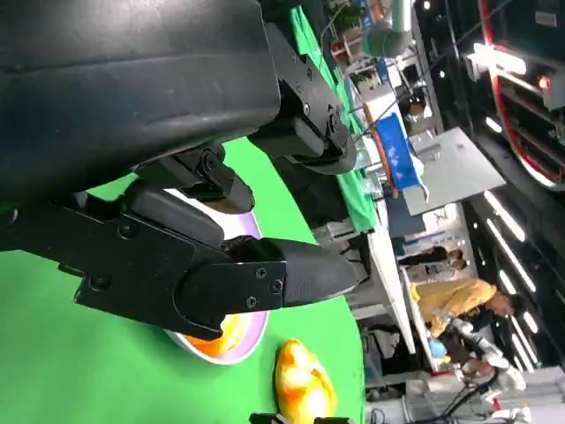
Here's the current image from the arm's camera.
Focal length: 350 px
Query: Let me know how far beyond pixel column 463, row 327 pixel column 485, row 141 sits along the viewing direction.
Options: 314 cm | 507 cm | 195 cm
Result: 314 cm
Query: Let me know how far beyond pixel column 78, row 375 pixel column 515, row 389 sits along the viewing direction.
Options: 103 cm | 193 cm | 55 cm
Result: 193 cm
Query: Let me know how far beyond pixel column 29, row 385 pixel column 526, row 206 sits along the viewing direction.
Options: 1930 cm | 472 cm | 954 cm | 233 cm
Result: 472 cm
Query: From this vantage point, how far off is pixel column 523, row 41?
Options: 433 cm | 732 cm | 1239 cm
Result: 433 cm
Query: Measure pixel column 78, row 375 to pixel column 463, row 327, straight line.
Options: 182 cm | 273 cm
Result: 273 cm
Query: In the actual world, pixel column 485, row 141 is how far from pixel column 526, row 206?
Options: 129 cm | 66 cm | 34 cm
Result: 129 cm
